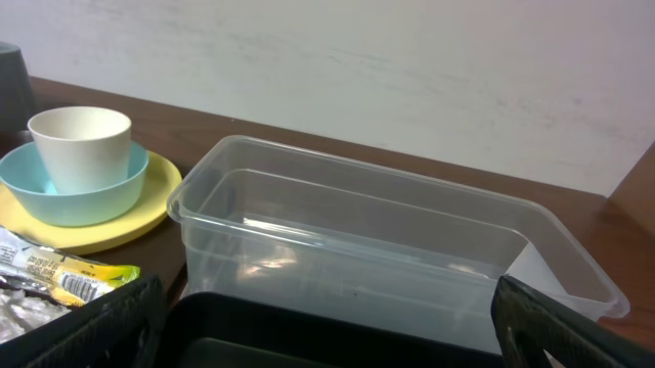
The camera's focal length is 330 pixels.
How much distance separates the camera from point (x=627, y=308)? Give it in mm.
Point (x=627, y=308) appears at a camera distance of 209 mm.
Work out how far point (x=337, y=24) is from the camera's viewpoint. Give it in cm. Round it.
The estimated depth of point (x=337, y=24) from the camera is 51 cm.
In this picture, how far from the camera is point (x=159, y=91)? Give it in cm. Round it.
Point (x=159, y=91) is at a depth of 59 cm.
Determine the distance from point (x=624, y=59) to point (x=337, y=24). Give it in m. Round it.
The direct distance between point (x=624, y=59) and point (x=337, y=24) works out to 0.44 m.
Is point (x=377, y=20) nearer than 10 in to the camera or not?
Nope.
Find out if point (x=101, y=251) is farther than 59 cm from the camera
Nope.
